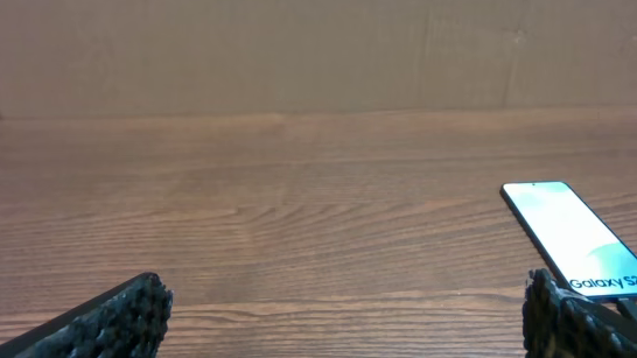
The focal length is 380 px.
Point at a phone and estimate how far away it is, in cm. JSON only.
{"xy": [592, 260], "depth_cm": 32.3}
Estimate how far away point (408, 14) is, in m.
0.561
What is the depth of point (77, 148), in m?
0.517
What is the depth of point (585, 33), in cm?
59.0
